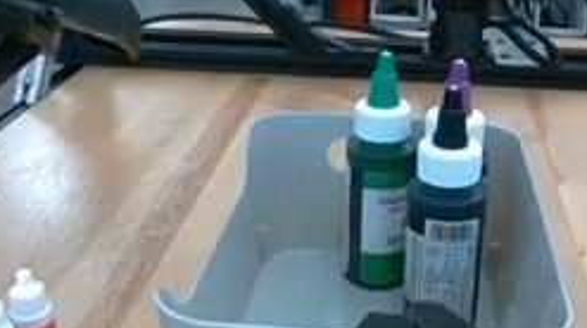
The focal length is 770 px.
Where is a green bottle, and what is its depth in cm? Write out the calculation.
Pixel: (381, 146)
Endpoints: (378, 288), (383, 53)
Size in pixels = sqrt((383 - 378)^2 + (288 - 53)^2) = 235 px
Real size: about 11.9 cm
Depth = focal length * real size / size in pixels = 770 * 11.9 / 235 = 39.0 cm
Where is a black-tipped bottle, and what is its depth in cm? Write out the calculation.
Pixel: (450, 193)
Endpoints: (409, 201), (485, 205)
Size in pixels = sqrt((485 - 409)^2 + (205 - 201)^2) = 76 px
Real size: about 3.2 cm
Depth = focal length * real size / size in pixels = 770 * 3.2 / 76 = 32.4 cm
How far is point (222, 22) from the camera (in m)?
0.829
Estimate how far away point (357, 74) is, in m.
0.727
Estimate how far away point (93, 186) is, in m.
0.514
